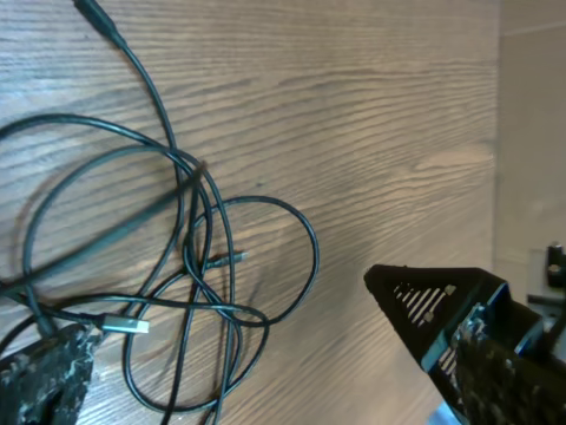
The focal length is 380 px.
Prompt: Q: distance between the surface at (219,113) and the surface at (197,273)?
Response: 0.126 m

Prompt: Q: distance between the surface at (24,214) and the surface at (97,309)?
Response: 0.079 m

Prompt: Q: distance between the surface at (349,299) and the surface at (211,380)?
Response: 0.183 m

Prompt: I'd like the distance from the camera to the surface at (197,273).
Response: 0.303 m

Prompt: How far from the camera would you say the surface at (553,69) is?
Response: 0.564 m

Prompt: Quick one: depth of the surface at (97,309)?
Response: 0.259 m

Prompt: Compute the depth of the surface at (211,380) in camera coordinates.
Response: 0.329 m

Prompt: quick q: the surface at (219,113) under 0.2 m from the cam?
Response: no

